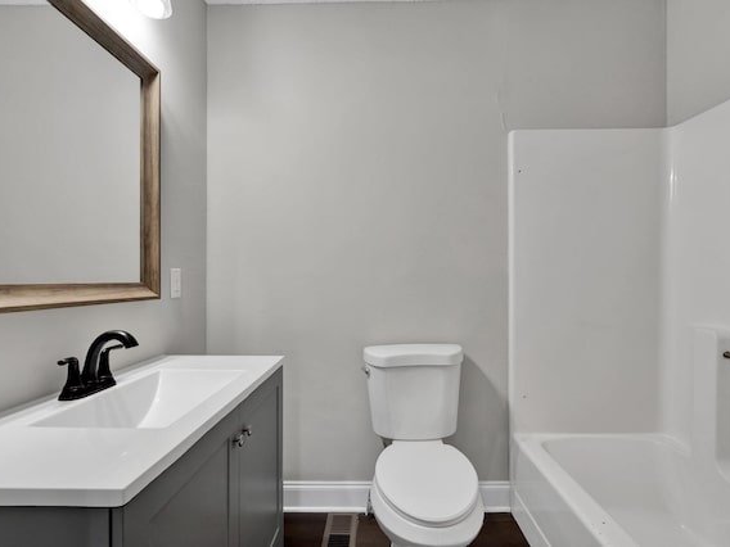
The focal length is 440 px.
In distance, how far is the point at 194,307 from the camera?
1.93 meters

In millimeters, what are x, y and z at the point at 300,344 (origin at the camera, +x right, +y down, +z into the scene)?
(-298, 329, 2035)

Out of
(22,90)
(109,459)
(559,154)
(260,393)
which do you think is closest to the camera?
(109,459)

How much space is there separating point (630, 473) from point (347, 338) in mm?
1312

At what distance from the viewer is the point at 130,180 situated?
57.3 inches

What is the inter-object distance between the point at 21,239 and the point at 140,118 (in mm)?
662

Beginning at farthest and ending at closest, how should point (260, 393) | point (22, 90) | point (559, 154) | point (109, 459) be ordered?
point (559, 154)
point (260, 393)
point (22, 90)
point (109, 459)

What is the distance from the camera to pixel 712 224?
5.38 ft

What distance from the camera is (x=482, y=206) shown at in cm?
199

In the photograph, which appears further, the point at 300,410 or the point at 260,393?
the point at 300,410

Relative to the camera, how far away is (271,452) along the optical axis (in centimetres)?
146

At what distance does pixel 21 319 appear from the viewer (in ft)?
3.42

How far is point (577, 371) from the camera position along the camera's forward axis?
1.93 meters

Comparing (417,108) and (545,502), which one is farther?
(417,108)

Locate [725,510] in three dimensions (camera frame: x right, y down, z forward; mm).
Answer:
(1224, 805, 1461)

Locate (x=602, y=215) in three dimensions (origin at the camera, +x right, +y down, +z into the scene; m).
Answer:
(1.05, -0.26, 1.92)

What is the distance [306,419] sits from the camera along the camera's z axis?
203cm

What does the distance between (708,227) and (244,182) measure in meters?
1.93

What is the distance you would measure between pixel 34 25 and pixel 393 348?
1.53m

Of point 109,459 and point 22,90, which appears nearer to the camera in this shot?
point 109,459

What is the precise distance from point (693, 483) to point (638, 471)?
0.20m

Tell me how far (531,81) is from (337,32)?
91 cm

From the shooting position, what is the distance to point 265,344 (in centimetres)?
204
